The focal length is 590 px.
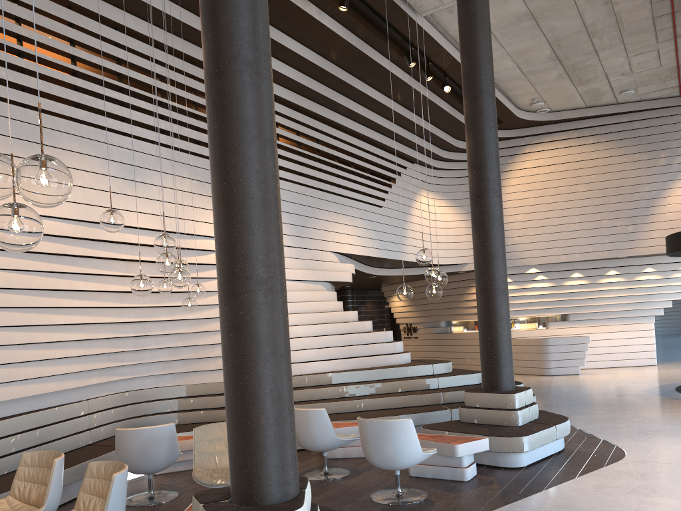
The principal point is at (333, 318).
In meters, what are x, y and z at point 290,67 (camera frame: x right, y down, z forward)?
(-0.66, -3.84, 8.96)

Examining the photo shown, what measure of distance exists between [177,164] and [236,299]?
4910mm

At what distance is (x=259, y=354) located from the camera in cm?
306

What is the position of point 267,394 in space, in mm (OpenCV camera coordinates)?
(-345, 393, 3067)

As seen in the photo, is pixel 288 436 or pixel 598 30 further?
pixel 598 30

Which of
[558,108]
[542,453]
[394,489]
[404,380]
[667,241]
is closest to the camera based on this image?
[394,489]

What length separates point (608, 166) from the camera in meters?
13.6

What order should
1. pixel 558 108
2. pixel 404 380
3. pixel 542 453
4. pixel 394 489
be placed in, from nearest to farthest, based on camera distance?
pixel 394 489 < pixel 542 453 < pixel 404 380 < pixel 558 108

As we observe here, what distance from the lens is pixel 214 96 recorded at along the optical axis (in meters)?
3.10

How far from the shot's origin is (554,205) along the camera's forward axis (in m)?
14.0

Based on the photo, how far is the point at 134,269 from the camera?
7017mm

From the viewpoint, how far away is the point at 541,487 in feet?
17.7

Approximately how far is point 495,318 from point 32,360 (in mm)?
5025

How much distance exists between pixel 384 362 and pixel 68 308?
457 centimetres

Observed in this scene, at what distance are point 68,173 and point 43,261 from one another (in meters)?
4.57

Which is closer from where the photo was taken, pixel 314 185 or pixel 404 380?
pixel 404 380

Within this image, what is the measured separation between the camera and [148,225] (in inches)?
273

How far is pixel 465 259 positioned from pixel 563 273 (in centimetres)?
243

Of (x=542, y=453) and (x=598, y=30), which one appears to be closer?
(x=542, y=453)

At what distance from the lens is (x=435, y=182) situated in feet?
47.4

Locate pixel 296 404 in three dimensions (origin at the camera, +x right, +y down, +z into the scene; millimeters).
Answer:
(-512, 1166, 8025)

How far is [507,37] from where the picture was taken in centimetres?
970

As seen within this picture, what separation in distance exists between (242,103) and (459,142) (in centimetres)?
1185
